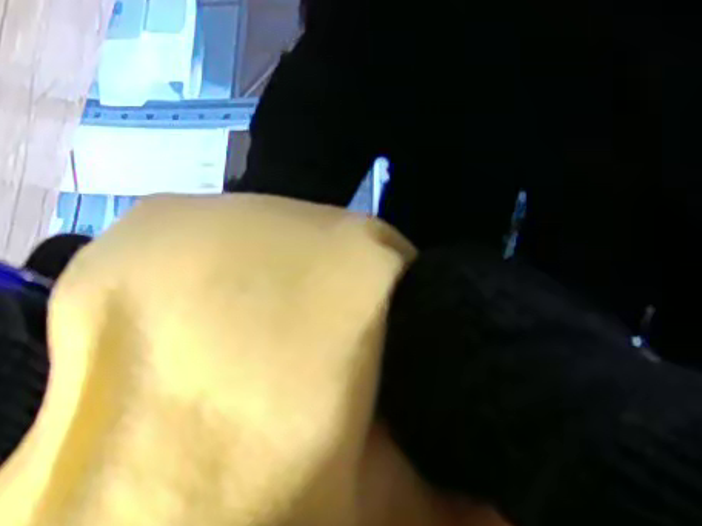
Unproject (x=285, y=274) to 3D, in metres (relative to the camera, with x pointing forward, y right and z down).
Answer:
(0.087, -0.007, 0.001)

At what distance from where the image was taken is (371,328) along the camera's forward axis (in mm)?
88

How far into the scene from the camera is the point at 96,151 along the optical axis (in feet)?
2.006

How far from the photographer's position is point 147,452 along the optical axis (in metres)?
0.070

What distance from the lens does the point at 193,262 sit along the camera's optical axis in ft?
0.277

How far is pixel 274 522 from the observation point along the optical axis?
2.90 inches

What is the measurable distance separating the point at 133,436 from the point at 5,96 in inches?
17.16

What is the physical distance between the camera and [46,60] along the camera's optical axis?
0.527 meters

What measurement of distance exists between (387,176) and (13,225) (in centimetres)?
40.2

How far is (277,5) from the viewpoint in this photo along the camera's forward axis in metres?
0.695

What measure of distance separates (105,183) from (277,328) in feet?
1.785

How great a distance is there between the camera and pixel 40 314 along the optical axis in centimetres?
7.7

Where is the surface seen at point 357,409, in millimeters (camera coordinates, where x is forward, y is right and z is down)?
(82, 0, 14)

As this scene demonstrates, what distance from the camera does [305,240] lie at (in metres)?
0.092

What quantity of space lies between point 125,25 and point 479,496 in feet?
2.185

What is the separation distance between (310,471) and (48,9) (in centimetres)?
50.9

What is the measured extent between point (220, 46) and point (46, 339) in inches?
24.55

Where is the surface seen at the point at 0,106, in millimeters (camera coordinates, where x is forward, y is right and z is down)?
(451, -193, -88)
